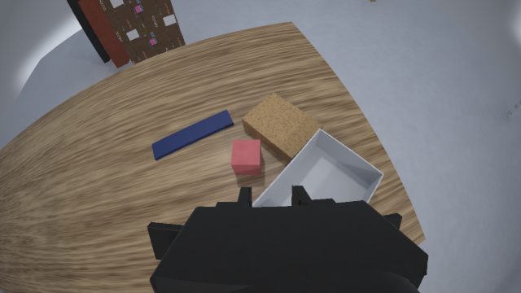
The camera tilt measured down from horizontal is 61°.
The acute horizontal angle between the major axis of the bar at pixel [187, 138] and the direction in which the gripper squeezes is 25°.
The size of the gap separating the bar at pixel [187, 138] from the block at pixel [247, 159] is 0.05 metres.
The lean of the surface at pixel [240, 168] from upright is 2°.
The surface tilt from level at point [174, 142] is 0°.
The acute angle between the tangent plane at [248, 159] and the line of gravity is 90°.
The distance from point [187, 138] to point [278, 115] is 0.15 metres.
